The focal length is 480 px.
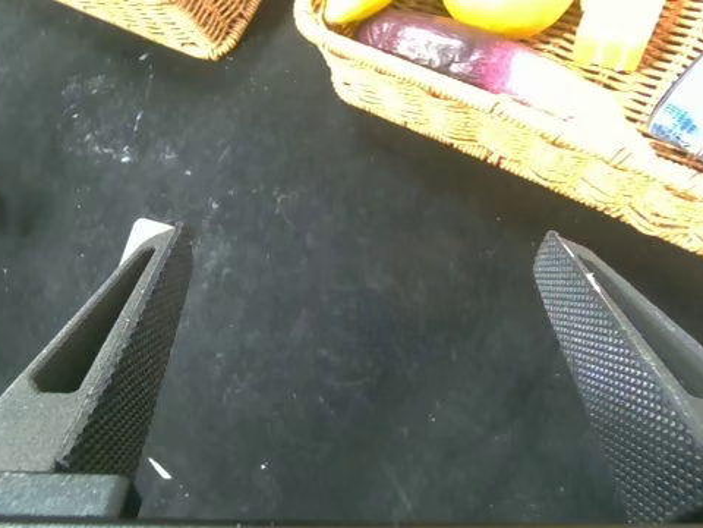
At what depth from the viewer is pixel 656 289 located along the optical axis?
24.2 cm

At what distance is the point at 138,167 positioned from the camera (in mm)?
366

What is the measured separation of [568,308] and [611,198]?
0.524 feet

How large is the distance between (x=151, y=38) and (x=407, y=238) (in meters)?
0.282

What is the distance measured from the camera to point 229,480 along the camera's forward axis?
285 millimetres

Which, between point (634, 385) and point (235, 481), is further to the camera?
point (235, 481)

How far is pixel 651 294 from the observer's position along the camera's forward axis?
0.242 metres

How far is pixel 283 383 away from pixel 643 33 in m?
0.268

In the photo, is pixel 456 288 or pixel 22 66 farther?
pixel 22 66

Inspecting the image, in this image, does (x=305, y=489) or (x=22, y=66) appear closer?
(x=305, y=489)

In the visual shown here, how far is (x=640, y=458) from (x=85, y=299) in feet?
1.215

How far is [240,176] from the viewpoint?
0.334 metres

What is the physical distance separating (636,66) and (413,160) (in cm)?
12.7

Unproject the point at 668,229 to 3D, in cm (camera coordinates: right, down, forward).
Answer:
(15.1, -1.6, 23.3)

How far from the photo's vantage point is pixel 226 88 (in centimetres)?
35.6

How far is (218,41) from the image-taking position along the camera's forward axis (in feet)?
1.157

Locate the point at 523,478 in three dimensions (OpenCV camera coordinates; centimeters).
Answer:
(8.5, 10.7, 23.9)

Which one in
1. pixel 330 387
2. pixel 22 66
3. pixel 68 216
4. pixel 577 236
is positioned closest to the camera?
pixel 577 236

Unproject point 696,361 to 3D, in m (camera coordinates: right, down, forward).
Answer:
(0.057, 0.016, 0.081)

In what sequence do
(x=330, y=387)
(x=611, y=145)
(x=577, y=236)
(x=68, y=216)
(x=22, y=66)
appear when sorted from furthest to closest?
(x=22, y=66)
(x=68, y=216)
(x=330, y=387)
(x=577, y=236)
(x=611, y=145)

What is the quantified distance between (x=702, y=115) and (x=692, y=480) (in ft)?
0.647

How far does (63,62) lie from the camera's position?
16.64 inches

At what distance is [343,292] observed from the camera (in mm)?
291
